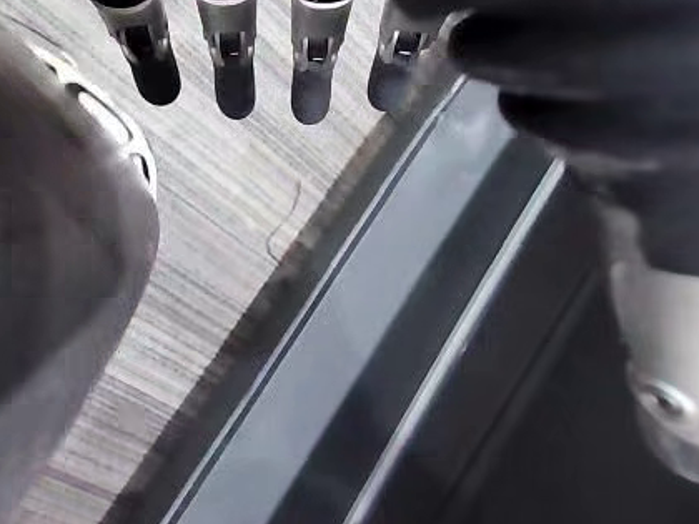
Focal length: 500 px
Does point (298, 446) sit beyond the 30 cm mark from the camera?
(A) No (B) Yes
B
i need the depth for point (177, 365)
(A) 37.5 cm (B) 60.7 cm (C) 23.2 cm
B
How far is point (338, 203) away from point (277, 135)?
(A) 3.7 cm (B) 6.8 cm (C) 12.5 cm
C
How far does point (380, 333) lie from the point of view of this shot?
(A) 116.5 cm (B) 57.7 cm
B
